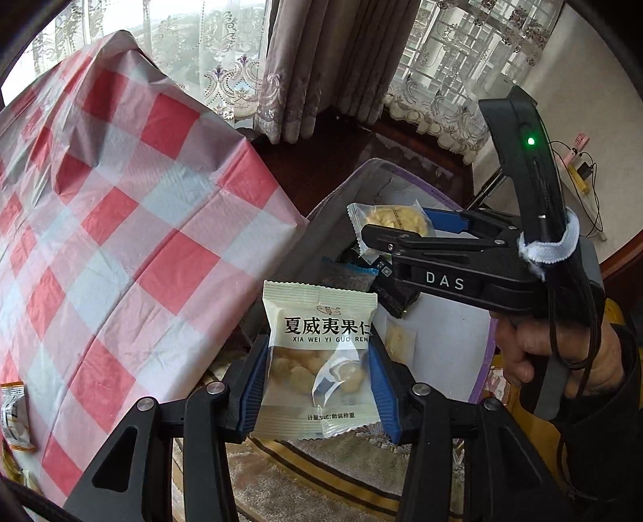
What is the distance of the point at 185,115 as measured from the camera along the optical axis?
17.3 cm

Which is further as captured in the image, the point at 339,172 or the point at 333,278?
the point at 339,172

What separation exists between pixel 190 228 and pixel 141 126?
0.14m

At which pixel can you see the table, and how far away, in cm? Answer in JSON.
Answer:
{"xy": [121, 209], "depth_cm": 17.8}

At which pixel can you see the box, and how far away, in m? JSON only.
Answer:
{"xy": [450, 333], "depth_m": 0.340}

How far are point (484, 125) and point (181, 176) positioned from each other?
165.4 centimetres

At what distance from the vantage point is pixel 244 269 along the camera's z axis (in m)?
0.18

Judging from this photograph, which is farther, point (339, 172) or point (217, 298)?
point (339, 172)

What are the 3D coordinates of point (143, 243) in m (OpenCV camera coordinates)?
(-0.145, -0.029, 0.170)

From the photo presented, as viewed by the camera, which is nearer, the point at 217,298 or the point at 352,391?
the point at 352,391

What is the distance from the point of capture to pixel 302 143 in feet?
4.06

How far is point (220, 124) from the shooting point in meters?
0.19

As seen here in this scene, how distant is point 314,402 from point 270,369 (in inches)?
0.94

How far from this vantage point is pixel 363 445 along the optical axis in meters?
0.12

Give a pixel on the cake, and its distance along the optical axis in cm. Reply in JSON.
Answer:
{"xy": [396, 219], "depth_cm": 19.8}

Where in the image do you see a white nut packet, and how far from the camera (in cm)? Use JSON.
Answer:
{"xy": [320, 361], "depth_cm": 10.7}

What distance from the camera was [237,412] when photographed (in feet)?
0.22

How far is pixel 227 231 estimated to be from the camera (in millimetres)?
190

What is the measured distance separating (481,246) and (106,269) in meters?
0.27

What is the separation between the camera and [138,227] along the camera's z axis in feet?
0.57

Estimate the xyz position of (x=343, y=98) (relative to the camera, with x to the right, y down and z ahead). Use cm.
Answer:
(16.2, -110.3, 123.4)
